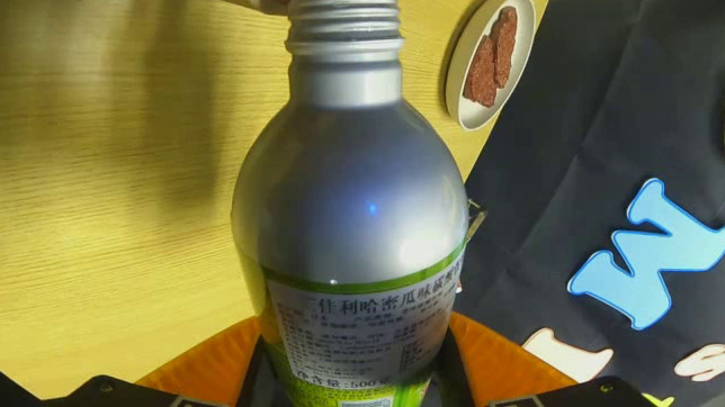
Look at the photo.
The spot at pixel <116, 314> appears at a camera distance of 26.7 cm.
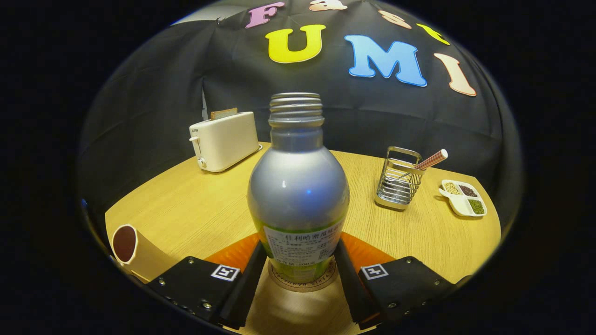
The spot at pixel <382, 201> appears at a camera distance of 24.3 cm.
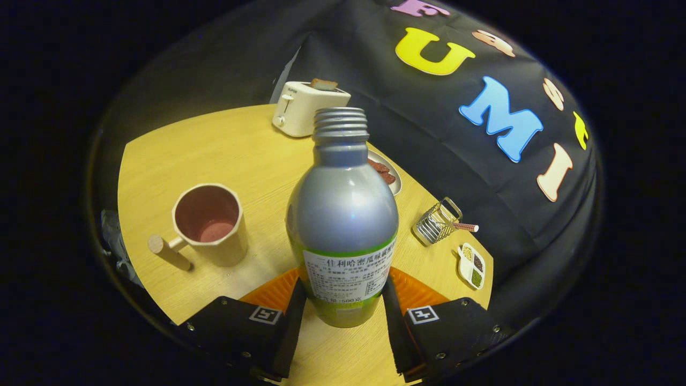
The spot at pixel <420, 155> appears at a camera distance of 63.9 cm.
